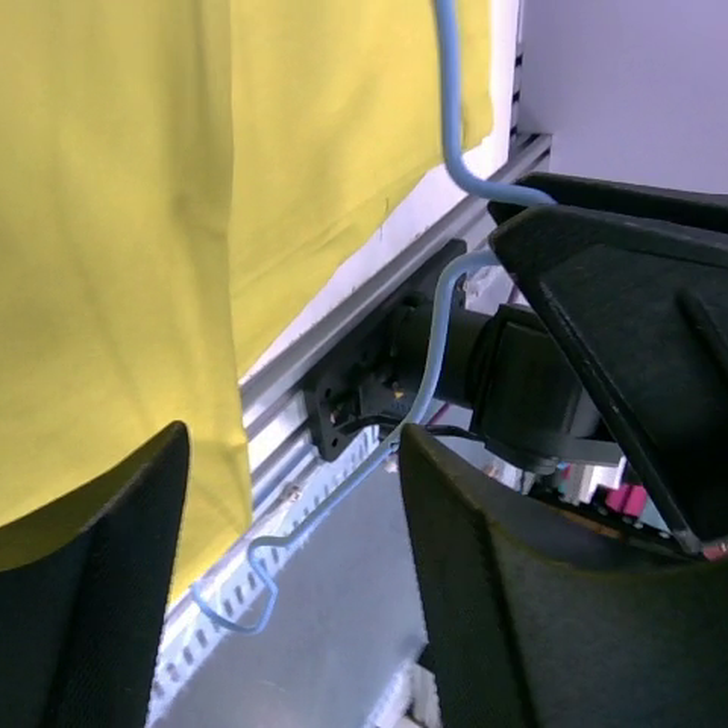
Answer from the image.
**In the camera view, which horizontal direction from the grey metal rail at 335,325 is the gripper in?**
Left.

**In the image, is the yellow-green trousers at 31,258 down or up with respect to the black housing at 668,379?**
Up.

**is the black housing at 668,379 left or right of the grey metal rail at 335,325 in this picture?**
Right.

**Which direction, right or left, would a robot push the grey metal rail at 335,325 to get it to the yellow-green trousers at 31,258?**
Left.

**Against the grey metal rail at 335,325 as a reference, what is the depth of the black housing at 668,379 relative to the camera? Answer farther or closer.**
Closer.

